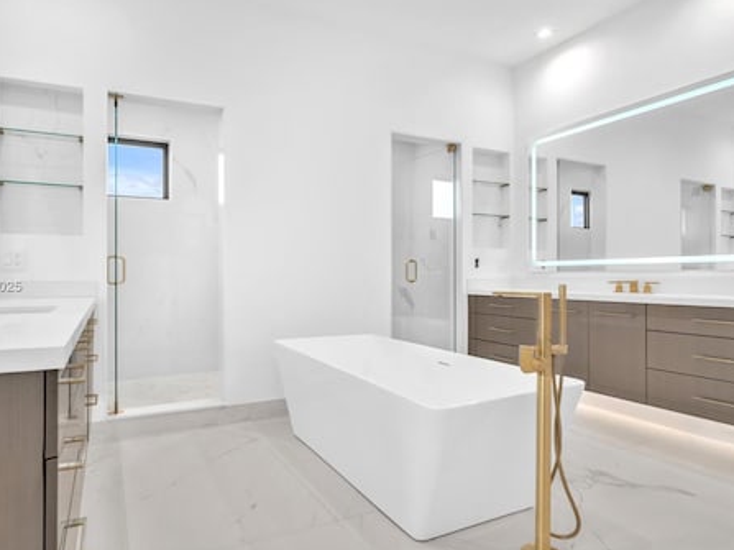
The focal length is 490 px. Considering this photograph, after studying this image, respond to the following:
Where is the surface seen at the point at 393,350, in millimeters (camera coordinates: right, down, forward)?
(156, 473, 3068)

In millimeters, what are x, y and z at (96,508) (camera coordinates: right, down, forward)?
(-1134, 975, 1963)

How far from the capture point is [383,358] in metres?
3.06

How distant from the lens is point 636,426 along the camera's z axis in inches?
128

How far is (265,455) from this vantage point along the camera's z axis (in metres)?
2.61

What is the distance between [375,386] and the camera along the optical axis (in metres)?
1.94

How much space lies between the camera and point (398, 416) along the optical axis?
1803 mm

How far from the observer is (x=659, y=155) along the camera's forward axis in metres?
3.54

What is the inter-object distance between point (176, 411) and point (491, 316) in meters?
2.50

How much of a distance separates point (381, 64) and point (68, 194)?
2431mm

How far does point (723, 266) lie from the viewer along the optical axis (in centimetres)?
312

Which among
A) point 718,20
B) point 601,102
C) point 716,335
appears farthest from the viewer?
point 601,102

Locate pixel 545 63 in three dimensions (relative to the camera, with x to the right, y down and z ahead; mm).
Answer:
(1484, -1768, 4272)

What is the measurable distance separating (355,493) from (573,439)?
150 centimetres

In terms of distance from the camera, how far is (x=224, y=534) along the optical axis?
1.80 metres

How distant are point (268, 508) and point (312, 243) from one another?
6.28 feet

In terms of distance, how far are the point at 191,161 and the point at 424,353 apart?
269cm

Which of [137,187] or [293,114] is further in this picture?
[137,187]

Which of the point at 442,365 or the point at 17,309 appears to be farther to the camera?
the point at 442,365

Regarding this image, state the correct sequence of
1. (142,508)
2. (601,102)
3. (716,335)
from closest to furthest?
(142,508) < (716,335) < (601,102)

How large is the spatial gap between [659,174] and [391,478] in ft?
9.57

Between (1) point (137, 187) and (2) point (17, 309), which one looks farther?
(1) point (137, 187)

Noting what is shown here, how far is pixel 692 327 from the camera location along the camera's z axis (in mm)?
2755
